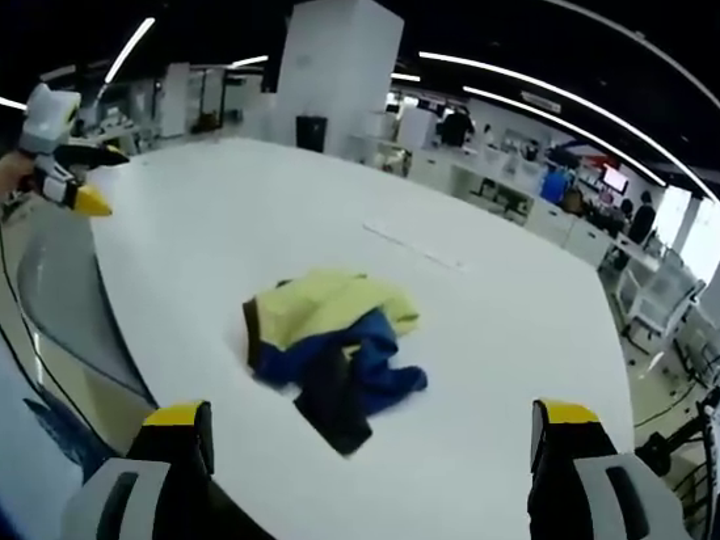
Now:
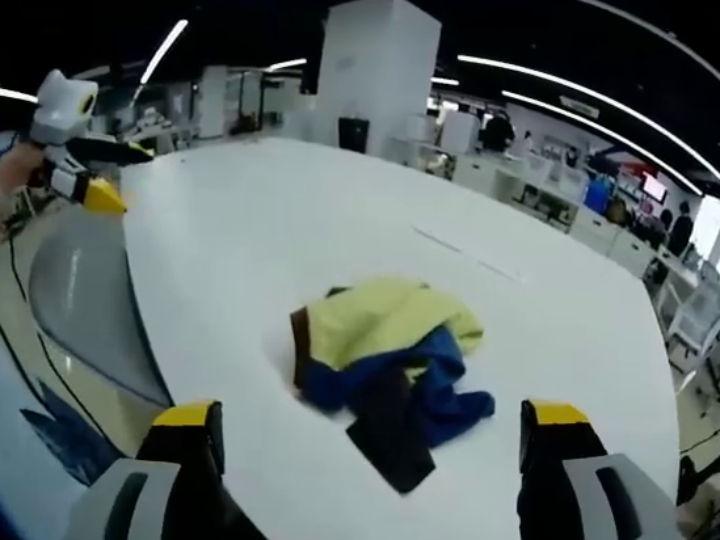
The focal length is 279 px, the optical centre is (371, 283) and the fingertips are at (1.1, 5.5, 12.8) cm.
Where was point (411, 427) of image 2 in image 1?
[349, 398]
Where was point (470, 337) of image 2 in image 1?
[406, 320]
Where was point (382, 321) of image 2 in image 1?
[321, 307]
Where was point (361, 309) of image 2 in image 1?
[303, 297]
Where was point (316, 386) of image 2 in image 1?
[266, 364]
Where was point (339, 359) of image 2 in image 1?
[284, 341]
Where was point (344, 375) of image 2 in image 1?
[289, 354]
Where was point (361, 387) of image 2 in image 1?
[304, 364]
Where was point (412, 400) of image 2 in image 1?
[349, 374]
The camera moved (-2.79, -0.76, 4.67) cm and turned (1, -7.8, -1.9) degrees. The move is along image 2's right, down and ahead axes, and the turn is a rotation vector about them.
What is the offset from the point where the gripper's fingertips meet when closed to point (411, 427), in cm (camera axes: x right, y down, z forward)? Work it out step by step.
In image 1: (349, 398)
Lens distortion: too large to triangulate
Depth by eye: about 23.9 cm
Right of the camera: about 3.8 cm
Down from the camera: about 13.8 cm
From the fingertips = (right, down, depth) - fingertips = (3.8, 13.8, 23.9) - (1.1, 5.5, 12.8) = (2.7, 8.3, 11.1) cm
Between the fingers? no
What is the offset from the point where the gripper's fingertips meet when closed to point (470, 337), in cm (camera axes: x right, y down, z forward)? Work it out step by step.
In image 1: (406, 320)
Lens distortion: too large to triangulate
Depth by eye: about 36.0 cm
Right of the camera: about 13.5 cm
Down from the camera: about 7.4 cm
From the fingertips = (right, down, depth) - fingertips = (13.5, 7.4, 36.0) - (1.1, 5.5, 12.8) = (12.4, 1.9, 23.2) cm
Between the fingers? no
